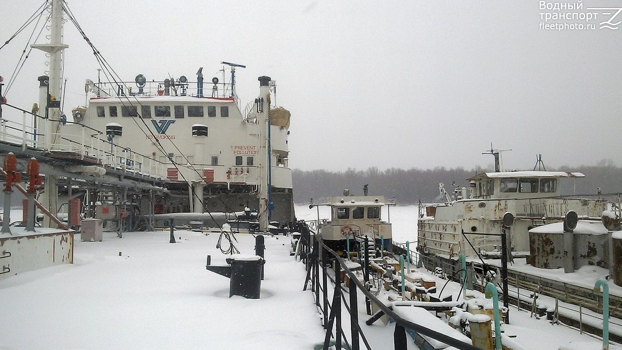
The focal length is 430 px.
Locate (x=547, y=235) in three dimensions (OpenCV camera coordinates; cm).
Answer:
(604, 155, 1090)

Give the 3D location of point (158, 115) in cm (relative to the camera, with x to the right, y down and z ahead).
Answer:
(-942, -368, 2643)

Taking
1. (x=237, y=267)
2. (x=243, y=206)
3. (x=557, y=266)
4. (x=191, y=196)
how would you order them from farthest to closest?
(x=243, y=206), (x=191, y=196), (x=557, y=266), (x=237, y=267)

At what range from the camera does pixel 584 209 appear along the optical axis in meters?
14.8

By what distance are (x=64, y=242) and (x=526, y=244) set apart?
43.8 ft

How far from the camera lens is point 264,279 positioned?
310 inches

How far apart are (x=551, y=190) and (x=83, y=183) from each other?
18.4 m

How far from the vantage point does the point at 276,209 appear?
29.9 meters

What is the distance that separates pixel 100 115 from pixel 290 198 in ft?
43.4

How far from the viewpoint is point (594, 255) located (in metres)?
9.89

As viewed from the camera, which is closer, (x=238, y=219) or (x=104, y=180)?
(x=104, y=180)

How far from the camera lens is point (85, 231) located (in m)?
14.0

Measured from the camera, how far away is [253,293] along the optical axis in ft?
20.0

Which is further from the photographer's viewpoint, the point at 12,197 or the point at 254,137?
the point at 254,137

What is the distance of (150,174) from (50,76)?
279 inches

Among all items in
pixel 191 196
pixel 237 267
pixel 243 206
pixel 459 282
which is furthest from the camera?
pixel 243 206

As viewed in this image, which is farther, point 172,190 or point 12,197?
point 172,190

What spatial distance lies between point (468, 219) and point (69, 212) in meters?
12.9

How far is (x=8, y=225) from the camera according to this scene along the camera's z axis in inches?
288

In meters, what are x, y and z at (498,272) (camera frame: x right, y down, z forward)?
(4.98, 2.58, 11.40)

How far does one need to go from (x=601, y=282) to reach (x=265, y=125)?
19.9 meters

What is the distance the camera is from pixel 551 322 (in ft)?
28.1

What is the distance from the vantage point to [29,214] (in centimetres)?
769
